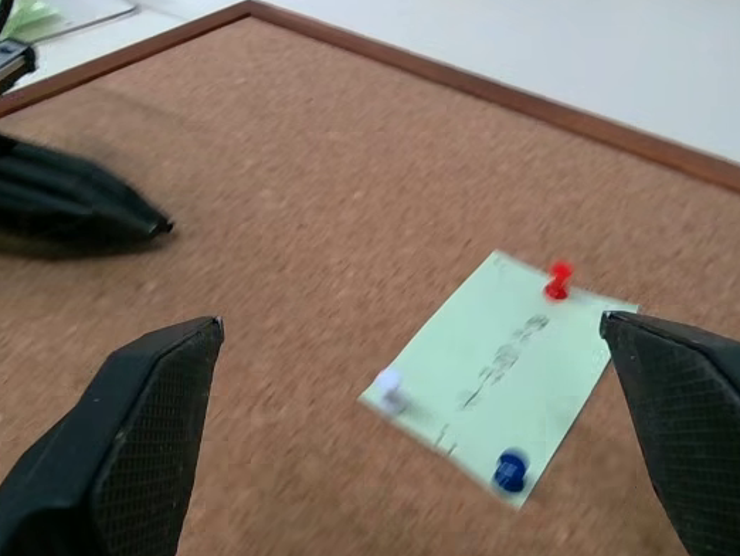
### Please report the distance between the lens and point x=678, y=202. Use a full sentence.
The distance between the camera and point x=678, y=202 comes out to 217 millimetres.

### What's the distance from my viewpoint to the red pushpin near x=557, y=278? Use a full sentence.
The estimated depth of the red pushpin near x=557, y=278 from the camera is 178 millimetres.

### how far between the red pushpin near x=557, y=278 and point x=477, y=463
Use a full sentence.
The Euclidean distance from the red pushpin near x=557, y=278 to point x=477, y=463 measures 67 millimetres.

### Which is nearest the camera out of point x=396, y=553 and point x=60, y=54? Use a full sentence.
Between point x=396, y=553 and point x=60, y=54, the lens is nearest to point x=396, y=553.

